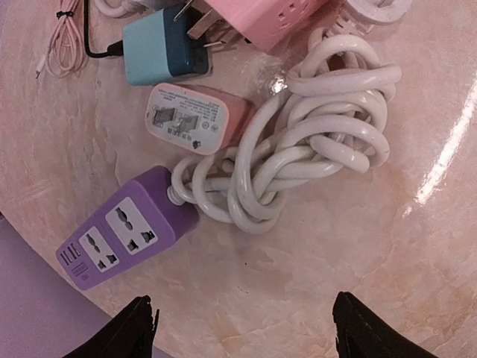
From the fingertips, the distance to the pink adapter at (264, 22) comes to 113mm.
